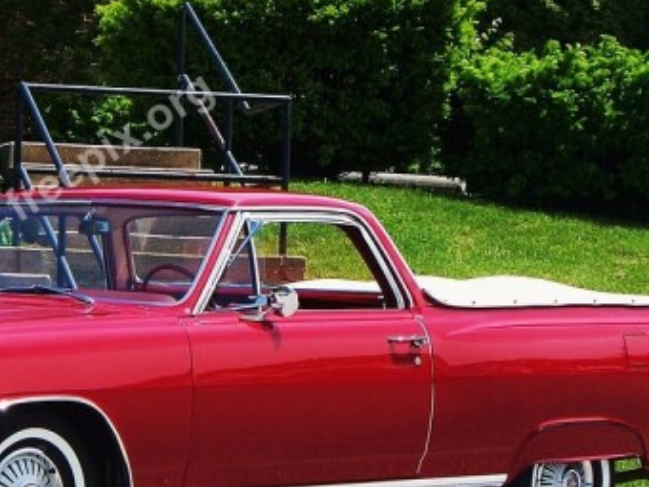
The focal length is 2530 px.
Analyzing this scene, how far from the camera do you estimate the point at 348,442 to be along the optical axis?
11.2 metres

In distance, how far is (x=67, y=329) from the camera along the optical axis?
1024cm

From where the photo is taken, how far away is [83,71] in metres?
30.9

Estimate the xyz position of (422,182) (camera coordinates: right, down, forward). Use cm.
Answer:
(108, -67, 2790)

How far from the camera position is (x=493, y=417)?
11.8m

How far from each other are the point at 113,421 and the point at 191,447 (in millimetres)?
479

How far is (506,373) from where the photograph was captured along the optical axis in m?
11.9

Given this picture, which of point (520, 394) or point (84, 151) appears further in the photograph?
point (84, 151)

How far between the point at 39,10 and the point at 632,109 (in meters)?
7.90

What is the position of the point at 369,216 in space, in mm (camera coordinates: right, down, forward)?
(211, -126, 11990)

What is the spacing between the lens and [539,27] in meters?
34.4

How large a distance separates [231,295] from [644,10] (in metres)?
24.7

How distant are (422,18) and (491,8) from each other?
8.90 meters

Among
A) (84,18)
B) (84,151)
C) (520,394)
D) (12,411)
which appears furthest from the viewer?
(84,18)

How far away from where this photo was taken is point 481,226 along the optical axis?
24.3 metres

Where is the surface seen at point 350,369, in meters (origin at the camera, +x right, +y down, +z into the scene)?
(0.11, 0.56, 11.22)

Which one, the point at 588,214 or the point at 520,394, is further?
the point at 588,214

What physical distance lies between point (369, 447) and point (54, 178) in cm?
1001

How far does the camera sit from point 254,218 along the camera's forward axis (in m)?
11.3

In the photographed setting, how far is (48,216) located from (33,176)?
9256mm

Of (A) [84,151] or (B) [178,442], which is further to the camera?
(A) [84,151]

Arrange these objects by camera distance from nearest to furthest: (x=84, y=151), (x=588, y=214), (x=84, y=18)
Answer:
(x=84, y=151) → (x=588, y=214) → (x=84, y=18)

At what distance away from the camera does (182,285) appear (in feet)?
36.1
